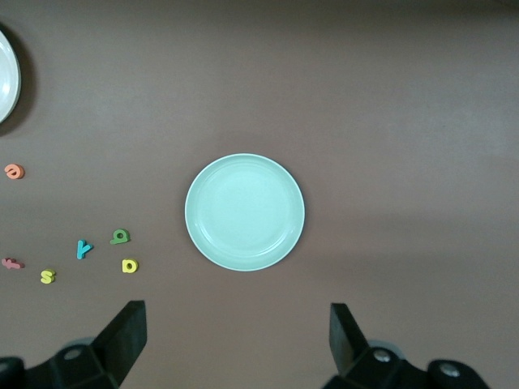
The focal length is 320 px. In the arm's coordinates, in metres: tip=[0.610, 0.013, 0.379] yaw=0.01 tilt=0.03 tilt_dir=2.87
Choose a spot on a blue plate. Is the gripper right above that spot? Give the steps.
Blue plate: at (244, 202)
Going straight down, the gripper lands at: (259, 207)
Error right in the image ≈ -0.026 m
Error up in the image ≈ 0.009 m
Image right, in the arm's axes = (cos(yaw), sin(yaw)) = (cos(0.01), sin(0.01)) = (1.000, 0.010)
Image up, in the arm's axes = (-sin(yaw), cos(yaw)) = (-0.010, 1.000)
Move = error right · image right + error up · image up = -0.026 · (1.000, 0.010) + 0.009 · (-0.010, 1.000) = (-0.026, 0.009) m
Target = tip + move = (0.610, 0.013) + (-0.026, 0.009) = (0.584, 0.022) m
Distance to move = √((-0.026)² + 0.009²) = 0.028 m
Lined up (within 0.02 m)? 0.028 ≥ 0.02, so no
